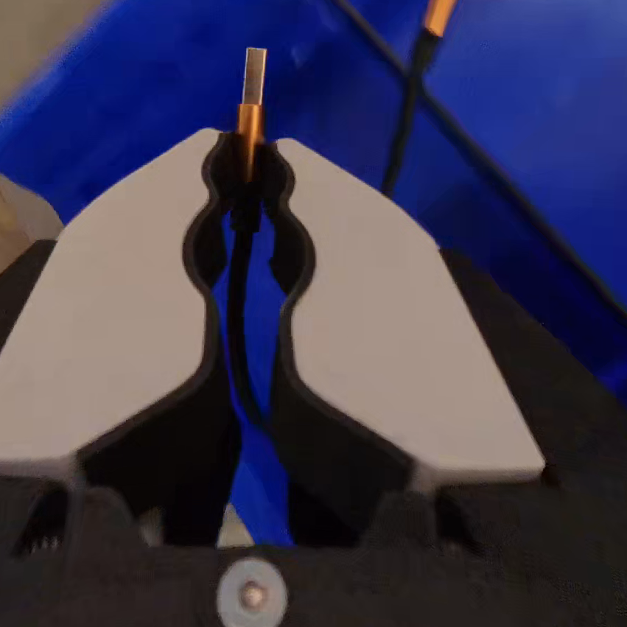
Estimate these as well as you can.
### Tell which is farther away: the point at (175, 1) or the point at (59, 456).
The point at (175, 1) sits farther back.

### What's the camera depth reading for the point at (550, 121)?
Approximately 23.9 cm.

### The point at (623, 203) is less than 34 cm from camera, true?
yes

### Given 10 cm, is the point at (157, 457) nearer the camera than that?
yes

### What's the camera's distance to the point at (440, 502)?
Maybe 6.9 cm.

